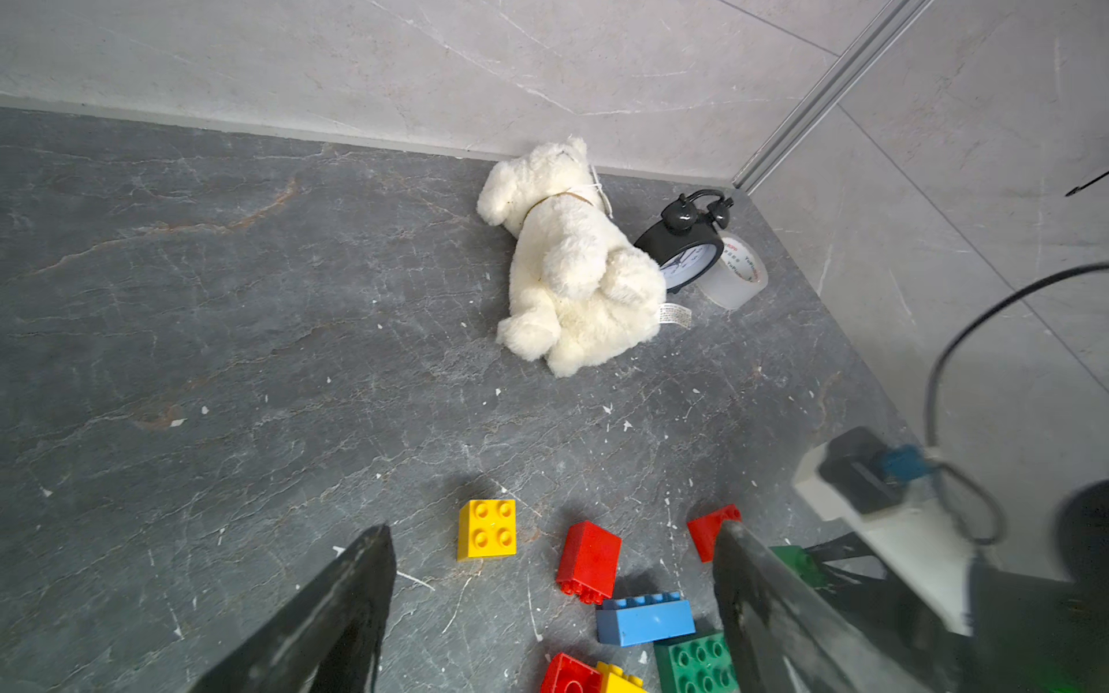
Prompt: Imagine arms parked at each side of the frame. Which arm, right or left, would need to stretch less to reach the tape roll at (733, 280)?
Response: Right.

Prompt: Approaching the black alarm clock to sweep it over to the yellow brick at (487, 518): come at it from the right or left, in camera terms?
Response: Right.

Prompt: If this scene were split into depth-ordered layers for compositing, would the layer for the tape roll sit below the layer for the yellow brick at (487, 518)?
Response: Yes.

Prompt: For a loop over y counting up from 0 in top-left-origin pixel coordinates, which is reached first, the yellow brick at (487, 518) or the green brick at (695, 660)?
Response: The yellow brick.

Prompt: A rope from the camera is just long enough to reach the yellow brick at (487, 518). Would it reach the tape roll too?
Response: No.

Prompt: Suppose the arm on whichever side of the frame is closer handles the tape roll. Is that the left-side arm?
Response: No.

